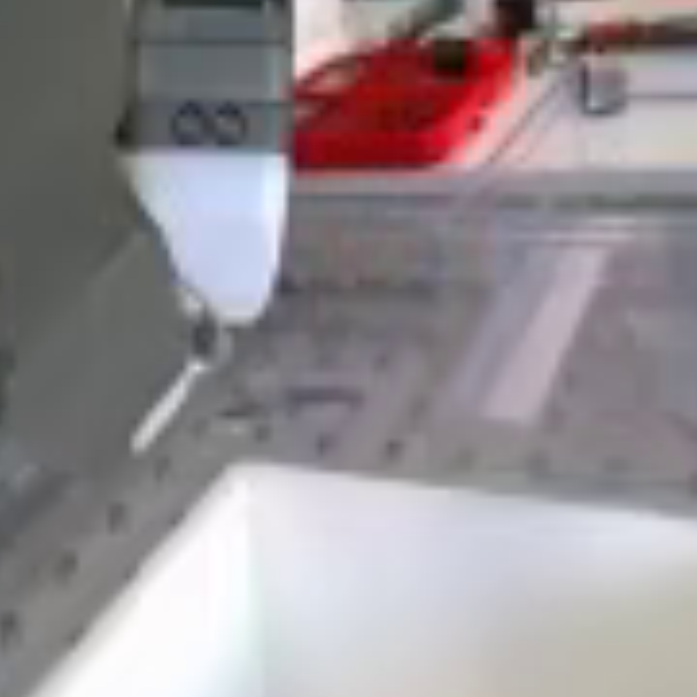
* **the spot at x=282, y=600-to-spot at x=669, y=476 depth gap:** 92 mm
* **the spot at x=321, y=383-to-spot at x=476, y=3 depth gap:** 829 mm
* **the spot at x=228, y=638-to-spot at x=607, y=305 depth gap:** 152 mm
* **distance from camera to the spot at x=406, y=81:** 997 mm
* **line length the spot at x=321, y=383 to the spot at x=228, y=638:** 189 mm
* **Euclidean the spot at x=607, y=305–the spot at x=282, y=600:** 190 mm
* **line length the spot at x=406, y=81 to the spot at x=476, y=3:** 291 mm
